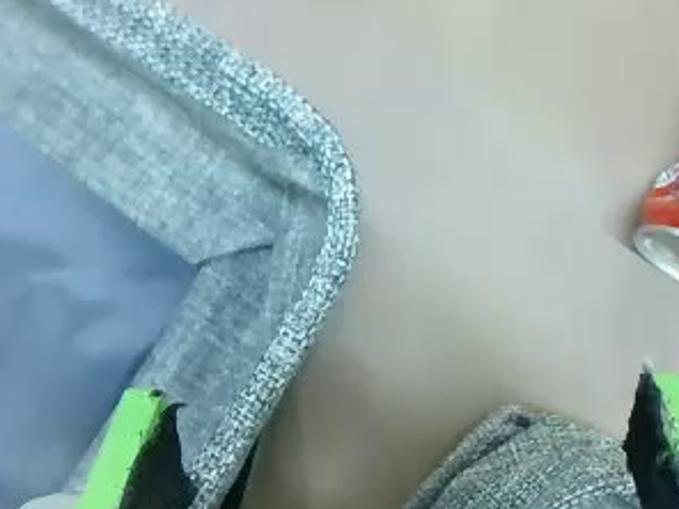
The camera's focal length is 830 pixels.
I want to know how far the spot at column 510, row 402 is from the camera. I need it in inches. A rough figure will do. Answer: 10 in
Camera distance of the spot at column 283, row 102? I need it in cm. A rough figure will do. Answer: 17 cm
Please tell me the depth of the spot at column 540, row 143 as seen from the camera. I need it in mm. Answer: 270 mm
